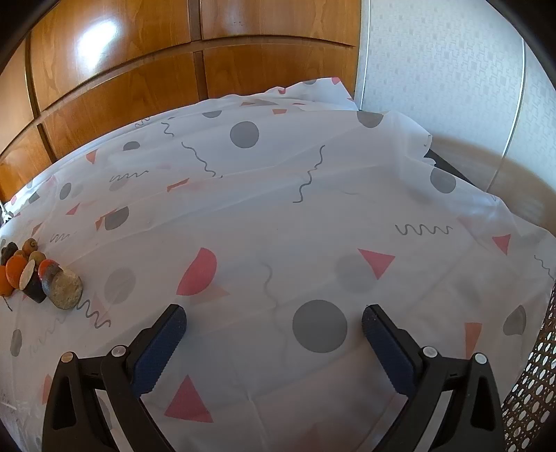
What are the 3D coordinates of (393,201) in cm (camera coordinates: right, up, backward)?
(11.3, 3.9, -17.5)

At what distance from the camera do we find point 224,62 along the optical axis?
0.304 metres

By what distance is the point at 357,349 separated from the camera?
9.6cm

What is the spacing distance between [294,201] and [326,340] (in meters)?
0.111

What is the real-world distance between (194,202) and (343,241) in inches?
4.96

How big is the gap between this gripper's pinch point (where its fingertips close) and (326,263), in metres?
0.041

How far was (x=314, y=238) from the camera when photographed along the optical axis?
14.7cm

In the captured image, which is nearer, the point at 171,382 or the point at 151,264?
the point at 171,382

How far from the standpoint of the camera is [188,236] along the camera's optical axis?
149mm

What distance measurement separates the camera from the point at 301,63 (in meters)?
0.348

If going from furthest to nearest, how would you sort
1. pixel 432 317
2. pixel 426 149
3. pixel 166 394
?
pixel 426 149 → pixel 432 317 → pixel 166 394

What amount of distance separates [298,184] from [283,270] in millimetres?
89

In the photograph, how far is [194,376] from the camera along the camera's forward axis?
0.087m

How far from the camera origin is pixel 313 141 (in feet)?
0.653

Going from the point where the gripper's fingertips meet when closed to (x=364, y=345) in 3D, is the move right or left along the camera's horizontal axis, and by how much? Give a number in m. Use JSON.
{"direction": "right", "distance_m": 0.047}

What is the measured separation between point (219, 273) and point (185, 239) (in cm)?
4.2

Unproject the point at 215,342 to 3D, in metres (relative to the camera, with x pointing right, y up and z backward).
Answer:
(-0.030, -0.052, -0.101)

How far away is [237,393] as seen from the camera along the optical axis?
0.083m

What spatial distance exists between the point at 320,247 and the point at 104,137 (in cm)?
45.6

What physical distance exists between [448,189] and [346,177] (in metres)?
0.114

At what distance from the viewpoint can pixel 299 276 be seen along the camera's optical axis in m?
0.128

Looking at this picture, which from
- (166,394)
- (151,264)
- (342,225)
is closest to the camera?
(166,394)

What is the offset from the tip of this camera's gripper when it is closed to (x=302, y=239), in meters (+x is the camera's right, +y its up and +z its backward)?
(0.019, 0.039, -0.018)

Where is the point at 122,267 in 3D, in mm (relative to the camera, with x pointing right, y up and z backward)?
(-113, -19, -131)

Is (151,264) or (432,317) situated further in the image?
(151,264)

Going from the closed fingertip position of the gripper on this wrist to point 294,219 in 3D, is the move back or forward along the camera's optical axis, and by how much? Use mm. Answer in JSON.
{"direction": "forward", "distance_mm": 29}

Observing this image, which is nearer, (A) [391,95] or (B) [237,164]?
(B) [237,164]
